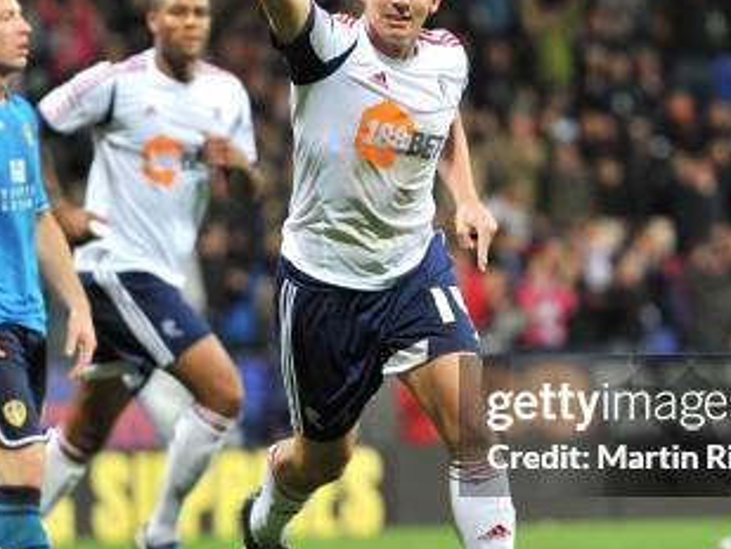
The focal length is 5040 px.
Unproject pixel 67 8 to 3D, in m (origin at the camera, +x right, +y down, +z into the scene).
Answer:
(-2.86, -2.55, 48.35)

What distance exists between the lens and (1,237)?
63.5ft

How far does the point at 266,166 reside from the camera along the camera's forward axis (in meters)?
46.8

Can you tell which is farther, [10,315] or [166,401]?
[166,401]

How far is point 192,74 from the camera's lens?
2510 cm

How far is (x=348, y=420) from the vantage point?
18.5 metres

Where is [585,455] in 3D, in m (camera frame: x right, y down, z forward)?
(0.76, 0.63, 17.52)

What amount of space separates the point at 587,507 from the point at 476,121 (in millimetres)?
9796

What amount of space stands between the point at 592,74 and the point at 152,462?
558 inches

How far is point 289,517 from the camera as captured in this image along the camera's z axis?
19.6m

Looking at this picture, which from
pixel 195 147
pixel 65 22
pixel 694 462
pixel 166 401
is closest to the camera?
pixel 694 462

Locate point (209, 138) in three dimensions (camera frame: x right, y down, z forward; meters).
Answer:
(-0.76, -0.66, 24.53)

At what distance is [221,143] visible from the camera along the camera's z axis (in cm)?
2446

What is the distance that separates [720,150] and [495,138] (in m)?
2.23

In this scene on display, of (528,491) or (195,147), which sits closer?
(528,491)

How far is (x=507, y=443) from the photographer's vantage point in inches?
712

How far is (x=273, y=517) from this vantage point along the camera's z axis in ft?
64.2

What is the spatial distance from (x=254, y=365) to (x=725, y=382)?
23.2 meters

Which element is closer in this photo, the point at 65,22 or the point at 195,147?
the point at 195,147

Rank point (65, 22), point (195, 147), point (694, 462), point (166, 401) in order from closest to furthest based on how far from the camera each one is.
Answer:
point (694, 462) → point (195, 147) → point (166, 401) → point (65, 22)

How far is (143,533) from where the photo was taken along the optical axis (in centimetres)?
2462

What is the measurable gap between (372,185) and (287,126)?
30601 millimetres

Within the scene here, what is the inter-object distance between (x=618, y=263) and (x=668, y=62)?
8901 millimetres
